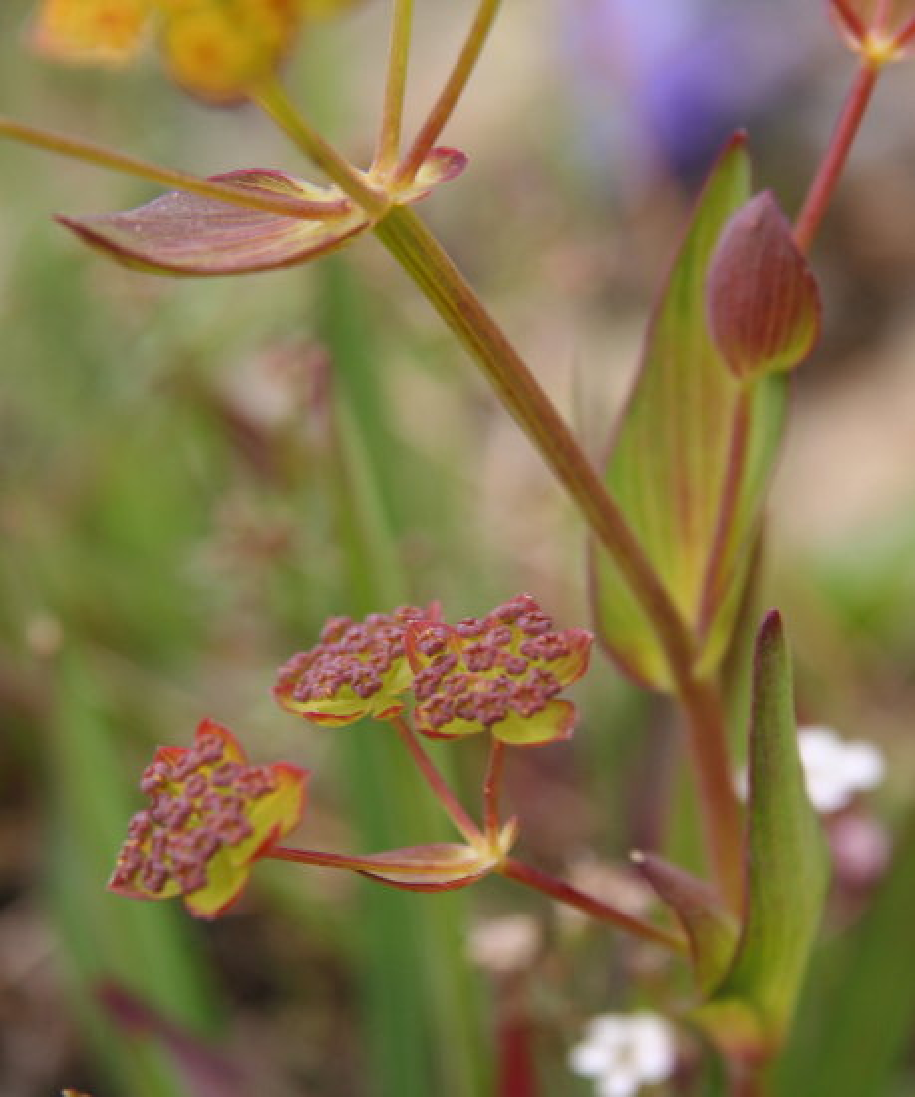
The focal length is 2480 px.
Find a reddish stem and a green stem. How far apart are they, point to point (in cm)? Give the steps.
Reddish stem: at (836, 156), depth: about 14.4 cm
Green stem: at (591, 507), depth: about 14.3 cm
Gap across the image: about 2.5 cm
Depth gap = 14.4 - 14.3 = 0.1 cm
Straight-line distance = sqrt(gap across the image^2 + depth gap^2) = sqrt(2.5^2 + 0.1^2) = 2.5 cm
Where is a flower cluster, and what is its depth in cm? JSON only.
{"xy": [443, 671], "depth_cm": 12.7}
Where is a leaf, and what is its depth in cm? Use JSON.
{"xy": [688, 457], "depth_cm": 16.0}
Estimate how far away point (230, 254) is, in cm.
13.0
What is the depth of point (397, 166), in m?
0.13
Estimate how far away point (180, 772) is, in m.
0.13
